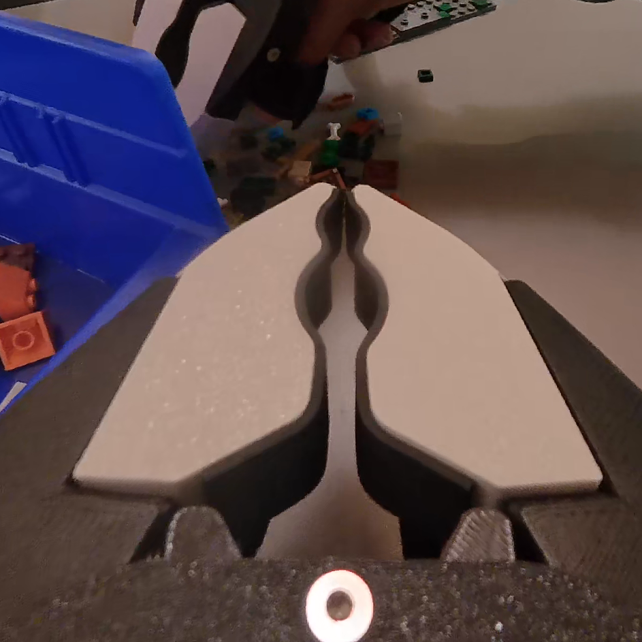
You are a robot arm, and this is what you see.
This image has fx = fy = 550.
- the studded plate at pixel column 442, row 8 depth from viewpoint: 33 centimetres
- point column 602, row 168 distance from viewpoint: 24 centimetres
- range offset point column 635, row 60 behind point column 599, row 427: 22 centimetres
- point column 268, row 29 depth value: 18 centimetres
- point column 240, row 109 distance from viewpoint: 21 centimetres
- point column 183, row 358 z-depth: 8 centimetres
